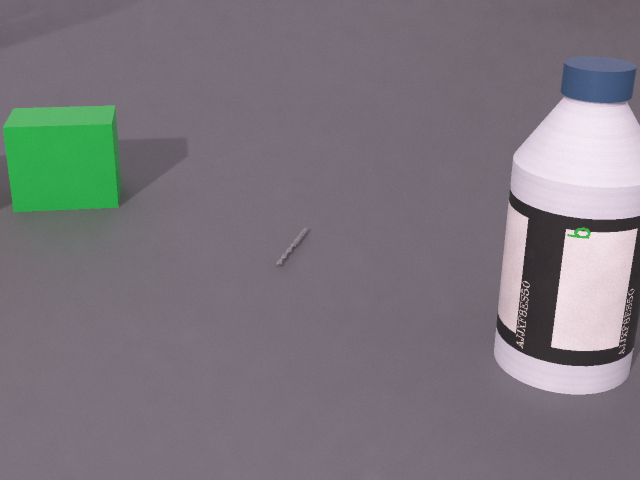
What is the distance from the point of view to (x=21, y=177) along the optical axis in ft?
2.00

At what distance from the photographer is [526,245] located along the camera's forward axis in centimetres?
40.8

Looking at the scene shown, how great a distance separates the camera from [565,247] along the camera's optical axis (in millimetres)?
396

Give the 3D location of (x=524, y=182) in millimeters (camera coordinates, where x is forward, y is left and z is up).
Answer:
(402, -89, 25)

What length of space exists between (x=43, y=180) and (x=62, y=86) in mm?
346

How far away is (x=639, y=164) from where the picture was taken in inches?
15.25

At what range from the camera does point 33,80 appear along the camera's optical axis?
3.121 ft

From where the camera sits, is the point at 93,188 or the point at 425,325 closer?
the point at 425,325

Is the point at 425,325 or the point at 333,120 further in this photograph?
the point at 333,120

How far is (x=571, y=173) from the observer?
38.6 cm

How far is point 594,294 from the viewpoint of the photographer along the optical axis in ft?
1.32

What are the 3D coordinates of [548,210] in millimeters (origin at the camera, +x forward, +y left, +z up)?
(394, -98, 13)

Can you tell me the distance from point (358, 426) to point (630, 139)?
0.17m

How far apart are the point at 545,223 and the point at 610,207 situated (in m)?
0.03

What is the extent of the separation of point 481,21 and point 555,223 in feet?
3.13

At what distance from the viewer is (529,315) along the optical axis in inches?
16.42

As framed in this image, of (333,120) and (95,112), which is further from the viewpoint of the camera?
(333,120)
